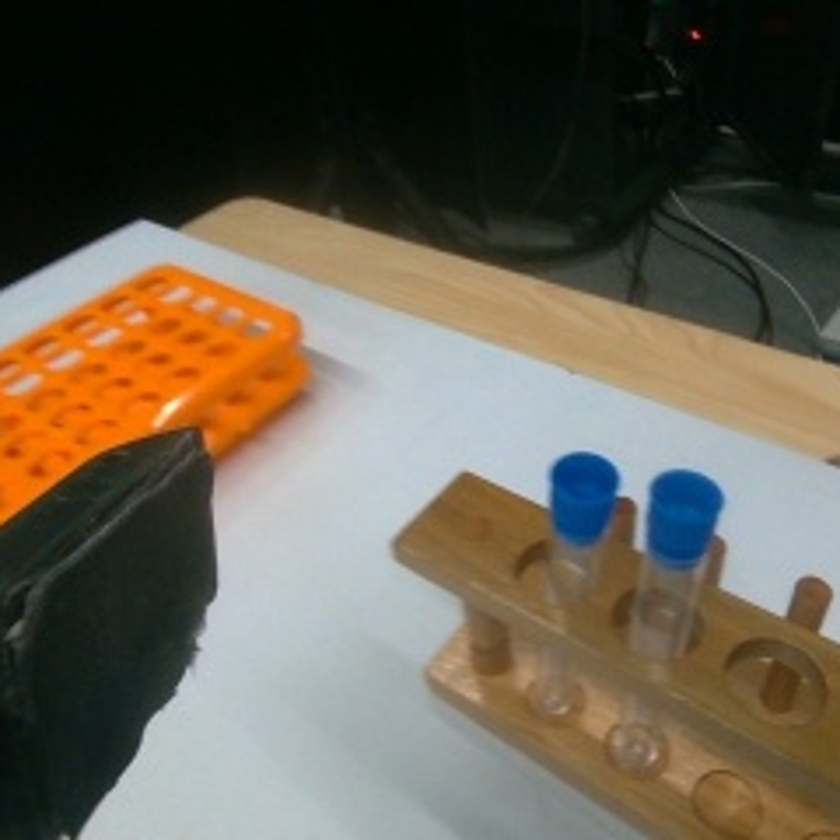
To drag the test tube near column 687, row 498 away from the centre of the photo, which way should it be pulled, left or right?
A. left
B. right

B

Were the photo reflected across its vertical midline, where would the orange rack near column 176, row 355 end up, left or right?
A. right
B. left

A

